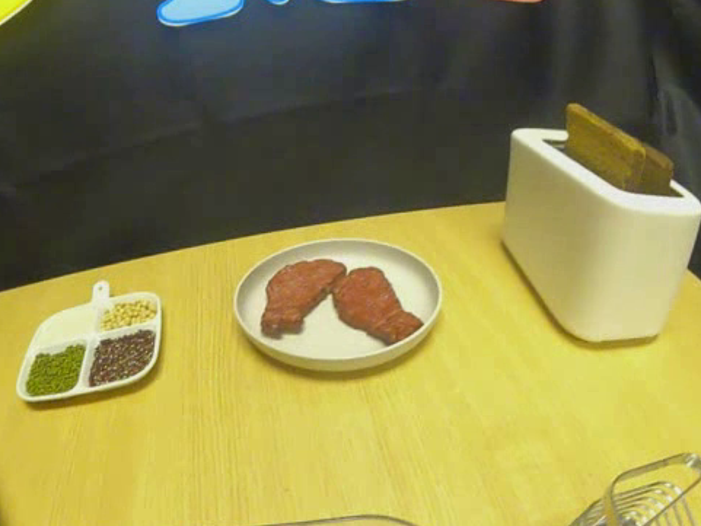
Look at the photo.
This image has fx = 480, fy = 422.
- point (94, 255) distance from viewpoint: 588 mm
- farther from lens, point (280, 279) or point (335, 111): point (335, 111)
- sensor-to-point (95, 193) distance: 552 mm
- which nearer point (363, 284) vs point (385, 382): point (385, 382)
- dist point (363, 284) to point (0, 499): 400 mm
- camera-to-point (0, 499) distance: 247 mm
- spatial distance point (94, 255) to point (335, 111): 407 mm
